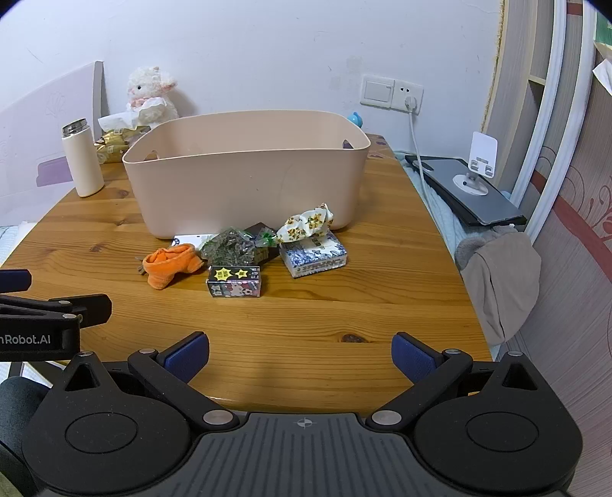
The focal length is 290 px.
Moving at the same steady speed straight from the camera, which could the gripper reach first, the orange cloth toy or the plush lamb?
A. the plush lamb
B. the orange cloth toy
B. the orange cloth toy

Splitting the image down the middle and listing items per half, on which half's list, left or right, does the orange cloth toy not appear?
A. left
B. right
B. right

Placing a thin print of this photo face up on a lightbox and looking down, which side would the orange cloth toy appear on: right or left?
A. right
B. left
B. left

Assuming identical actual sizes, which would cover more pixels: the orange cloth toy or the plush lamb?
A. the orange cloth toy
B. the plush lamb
A. the orange cloth toy

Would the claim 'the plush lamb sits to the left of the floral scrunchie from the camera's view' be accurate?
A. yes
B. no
A. yes

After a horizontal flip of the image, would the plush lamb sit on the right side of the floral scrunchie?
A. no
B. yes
B. yes

